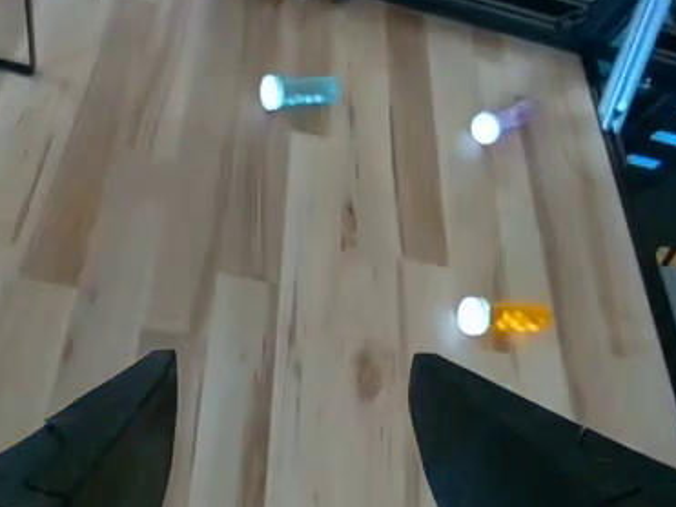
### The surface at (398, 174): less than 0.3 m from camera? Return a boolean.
false

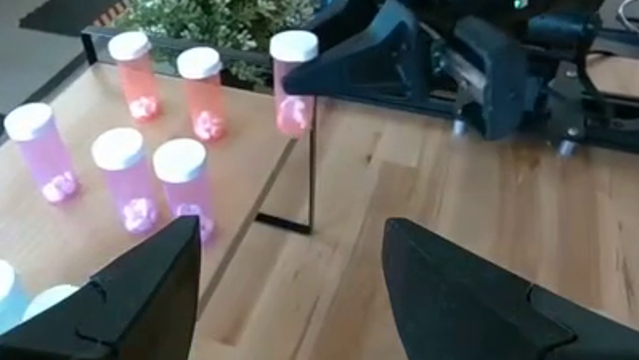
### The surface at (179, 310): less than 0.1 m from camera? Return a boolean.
true

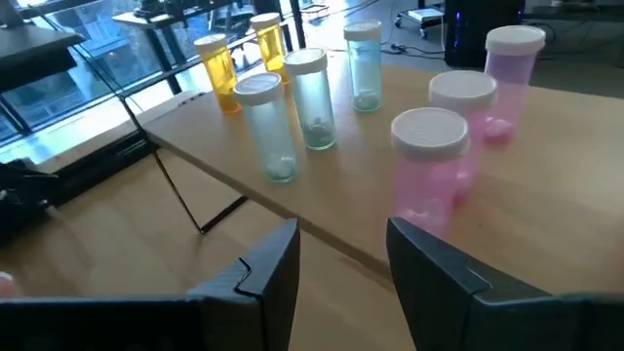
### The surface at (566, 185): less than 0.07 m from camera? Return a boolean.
false

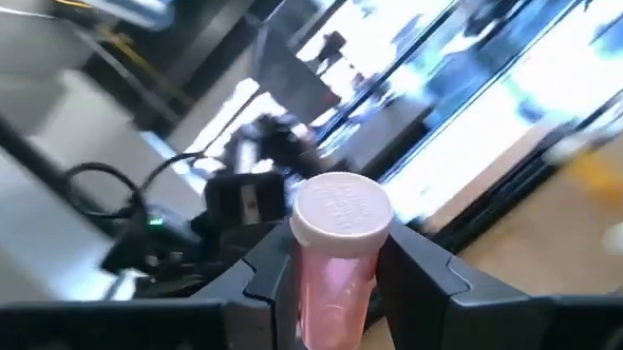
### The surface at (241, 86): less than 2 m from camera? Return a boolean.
false

